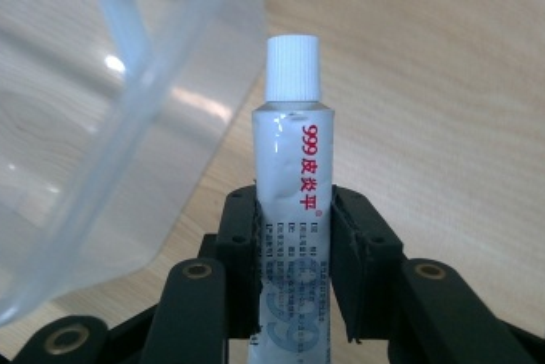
Hey, can you tell me if the white ribbed cap at x=294, y=80 is wider than 1 in? True or false? -> False
What displacement of the white ribbed cap at x=294, y=80, in camera-frame left/right, up/down and forward/back, would make it coincide with the small white tube at x=289, y=359? In inches, please. -> Left 0.0 in; down 3.0 in; forward 0.1 in
